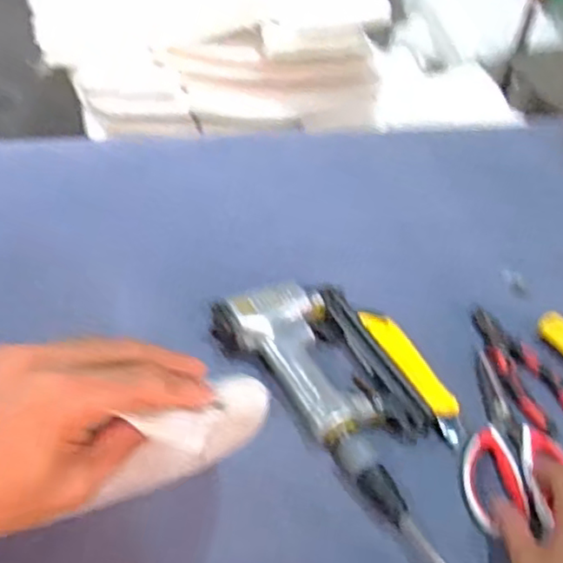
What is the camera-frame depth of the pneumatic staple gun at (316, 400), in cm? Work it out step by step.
Edge pixels: (212, 305), (409, 510)
Physical size across the view ≈ 25.3 cm
Size in pixels = √((409 − 212)² + (510 − 305)²) = 284 px
Focal length ≈ 630 px
Distance = focal length × physical size / size in pixels = 630 × 25.3 / 284 = 56.1 cm
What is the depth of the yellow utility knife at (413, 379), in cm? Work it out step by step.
Edge pixels: (360, 310), (460, 443)
Physical size across the view ≈ 15.3 cm
Size in pixels = √((460 − 360)² + (443 − 310)²) = 166 px
Distance = focal length × physical size / size in pixels = 630 × 15.3 / 166 = 58.1 cm
